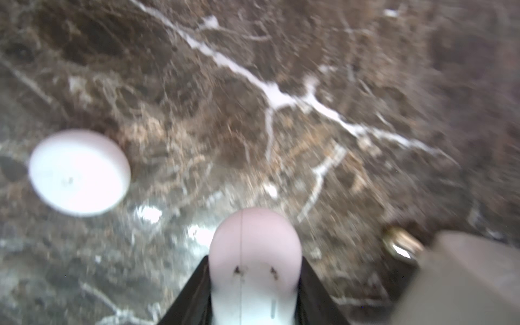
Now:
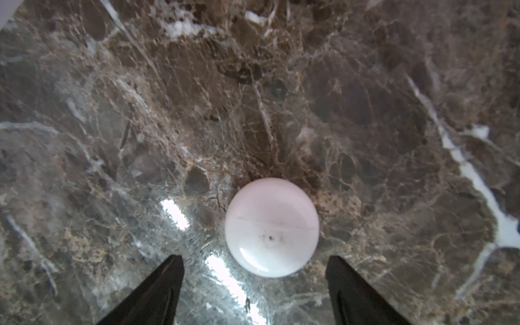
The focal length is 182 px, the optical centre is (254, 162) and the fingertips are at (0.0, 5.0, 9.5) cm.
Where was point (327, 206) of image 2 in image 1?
[134, 136]
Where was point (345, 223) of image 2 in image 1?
[157, 143]
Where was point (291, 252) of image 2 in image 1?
[96, 183]
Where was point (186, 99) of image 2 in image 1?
out of view
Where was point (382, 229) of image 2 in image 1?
[187, 134]
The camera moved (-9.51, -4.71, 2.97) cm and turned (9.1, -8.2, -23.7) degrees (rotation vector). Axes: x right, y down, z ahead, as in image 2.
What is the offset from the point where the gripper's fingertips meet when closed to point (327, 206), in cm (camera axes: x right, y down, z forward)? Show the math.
Same point in image 1: (134, 136)
Lens distortion: small
Without the rotation = (134, 136) rotated by (-9.1, 8.2, 23.7) degrees = (183, 129)
Parallax in x = 183 - 327 = -144 px
Pixels from centre = 183 - 254 = -71 px
Depth = (focal length × move right - pixels from centre × move ahead) / parallax = (182 × (-9.51) - (-71) × 2.97) / (-144) = (-1730.82 - (-210.87)) / (-144) = -1519.95 / (-144) = 10.6 cm
Right of the camera ≈ 4.3 cm
Down from the camera ≈ 2.4 cm
From the fingertips = (right, down, depth) - fingertips = (4.3, 2.4, 10.6) - (0.0, 5.0, 9.5) = (4.3, -2.6, 1.1) cm
Between the fingers? no
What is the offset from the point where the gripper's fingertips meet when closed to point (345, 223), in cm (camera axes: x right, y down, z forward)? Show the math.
Same point in image 1: (157, 143)
Lens distortion: small
Without the rotation = (157, 143) rotated by (-9.1, 8.2, 23.7) degrees = (198, 142)
Parallax in x = 198 - 345 = -147 px
Pixels from centre = 198 - 254 = -56 px
Depth = (focal length × move right - pixels from centre × move ahead) / parallax = (182 × (-9.51) - (-56) × 2.97) / (-147) = (-1730.82 - (-166.32)) / (-147) = -1564.5 / (-147) = 10.6 cm
Right of the camera ≈ 5.3 cm
Down from the camera ≈ 3.3 cm
From the fingertips = (right, down, depth) - fingertips = (5.3, 3.3, 10.6) - (0.0, 5.0, 9.5) = (5.3, -1.7, 1.1) cm
Between the fingers? no
